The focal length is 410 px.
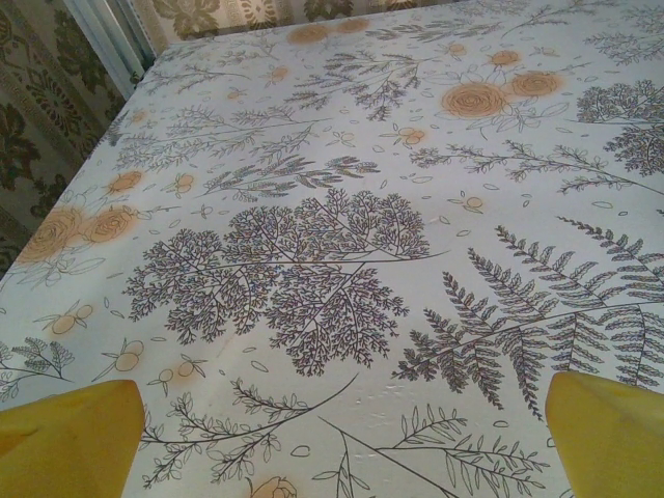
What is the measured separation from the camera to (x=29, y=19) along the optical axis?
335mm

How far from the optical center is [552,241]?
0.185 metres

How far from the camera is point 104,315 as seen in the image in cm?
20.0

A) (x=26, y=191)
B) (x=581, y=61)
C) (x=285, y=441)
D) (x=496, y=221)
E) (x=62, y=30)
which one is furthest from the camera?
(x=62, y=30)

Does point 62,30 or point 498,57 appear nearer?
point 498,57

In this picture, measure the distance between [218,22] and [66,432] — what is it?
44.2cm

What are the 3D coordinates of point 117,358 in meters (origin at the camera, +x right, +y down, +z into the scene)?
(-0.100, 0.050, 0.184)

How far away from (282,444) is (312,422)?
0.044ft

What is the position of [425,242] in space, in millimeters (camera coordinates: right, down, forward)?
(44, -4, 196)

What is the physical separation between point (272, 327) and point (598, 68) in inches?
10.37

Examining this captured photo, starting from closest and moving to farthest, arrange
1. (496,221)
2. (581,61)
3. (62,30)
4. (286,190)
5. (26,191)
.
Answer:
1. (496,221)
2. (286,190)
3. (581,61)
4. (26,191)
5. (62,30)

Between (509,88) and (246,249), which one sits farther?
(509,88)

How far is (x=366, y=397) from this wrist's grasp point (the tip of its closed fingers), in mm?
66

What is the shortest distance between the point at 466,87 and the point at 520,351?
0.621 feet

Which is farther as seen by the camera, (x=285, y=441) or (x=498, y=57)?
(x=498, y=57)

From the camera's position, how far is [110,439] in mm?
83

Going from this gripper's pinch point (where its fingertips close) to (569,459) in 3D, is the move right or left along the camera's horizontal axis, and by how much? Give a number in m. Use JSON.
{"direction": "right", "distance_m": 0.048}

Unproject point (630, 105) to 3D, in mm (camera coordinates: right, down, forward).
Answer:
(172, -84, 234)

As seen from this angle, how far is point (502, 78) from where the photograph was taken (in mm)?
272

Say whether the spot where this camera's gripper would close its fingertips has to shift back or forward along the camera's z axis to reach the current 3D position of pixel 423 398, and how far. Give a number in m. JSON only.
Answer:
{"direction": "forward", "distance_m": 0.057}

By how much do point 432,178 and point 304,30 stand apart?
0.773 ft

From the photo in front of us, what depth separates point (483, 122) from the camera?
246 mm

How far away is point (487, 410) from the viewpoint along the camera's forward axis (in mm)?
145

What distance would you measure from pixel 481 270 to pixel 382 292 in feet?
0.150

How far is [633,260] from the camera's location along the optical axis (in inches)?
6.77

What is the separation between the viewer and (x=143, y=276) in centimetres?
21.3

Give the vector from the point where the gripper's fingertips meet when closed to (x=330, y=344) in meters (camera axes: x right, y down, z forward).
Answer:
(-0.004, 0.006, 0.077)
